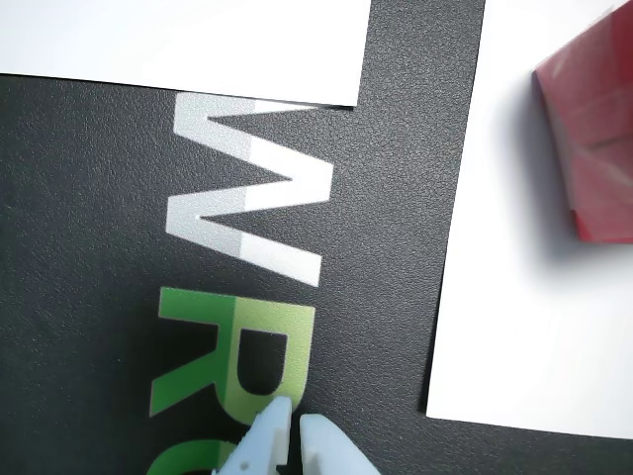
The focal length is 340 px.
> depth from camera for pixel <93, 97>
It's roughly 109 millimetres from the lens.
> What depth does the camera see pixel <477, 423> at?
119 millimetres.
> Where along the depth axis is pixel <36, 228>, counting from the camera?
Pixel <36, 228> sits about 113 millimetres away.
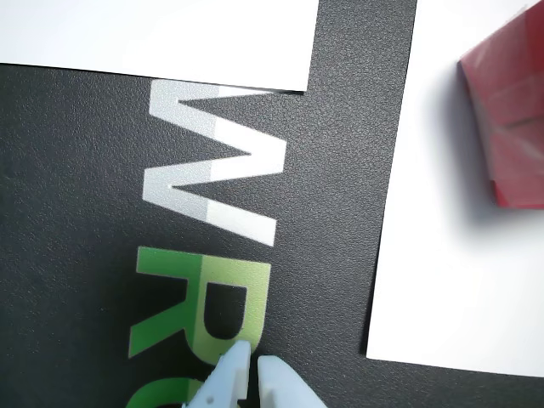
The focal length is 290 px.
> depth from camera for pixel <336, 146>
It's roughly 111 millimetres from the lens.
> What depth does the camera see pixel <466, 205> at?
113 millimetres.
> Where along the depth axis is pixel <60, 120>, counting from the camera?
Pixel <60, 120> sits about 111 millimetres away.
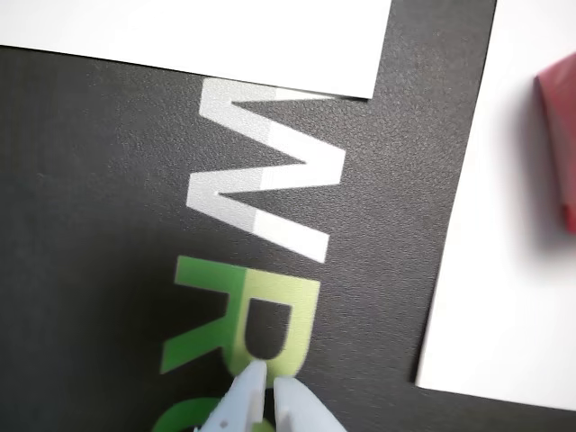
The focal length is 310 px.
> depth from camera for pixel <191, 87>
It's roughly 98 millimetres from the lens.
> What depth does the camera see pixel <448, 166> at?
102 millimetres.
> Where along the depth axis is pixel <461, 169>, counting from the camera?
Pixel <461, 169> sits about 103 millimetres away.
